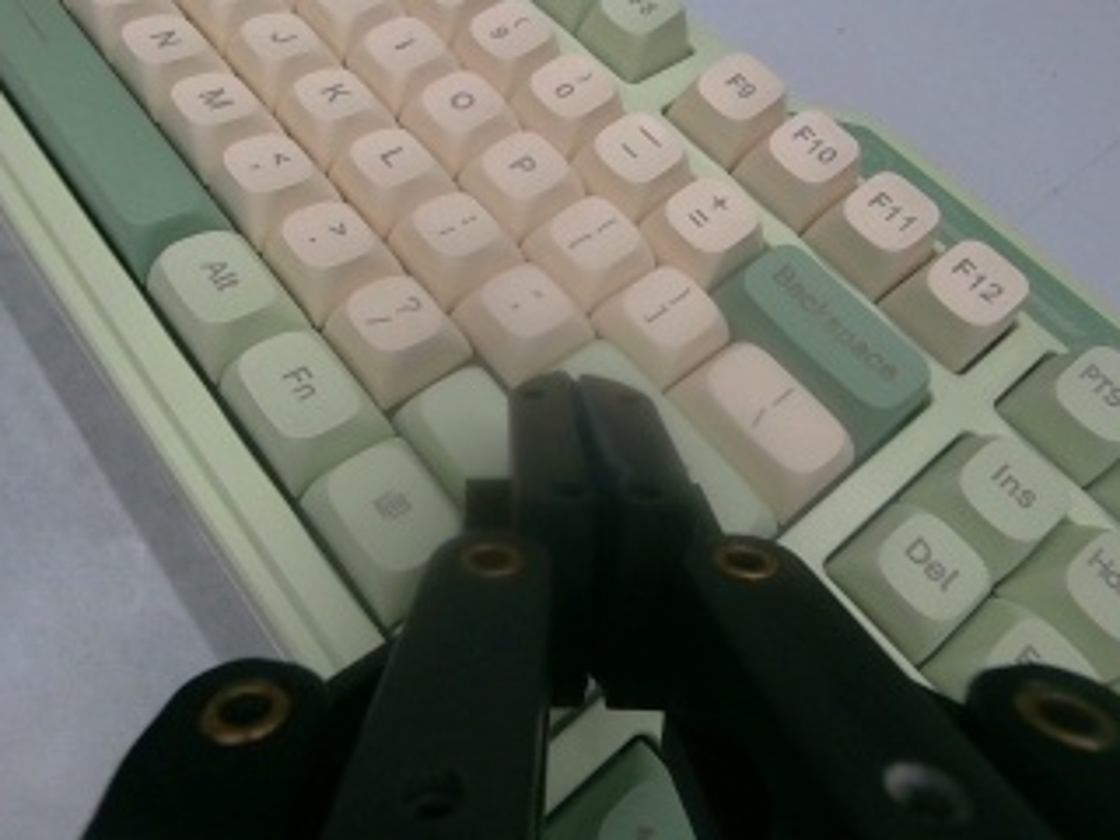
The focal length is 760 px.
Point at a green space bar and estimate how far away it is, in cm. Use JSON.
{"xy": [148, 201], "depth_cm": 12.4}
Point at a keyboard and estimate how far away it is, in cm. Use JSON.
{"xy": [369, 208], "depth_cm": 13.2}
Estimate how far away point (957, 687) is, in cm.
10.5
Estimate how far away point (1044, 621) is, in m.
0.107
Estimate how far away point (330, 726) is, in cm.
5.9
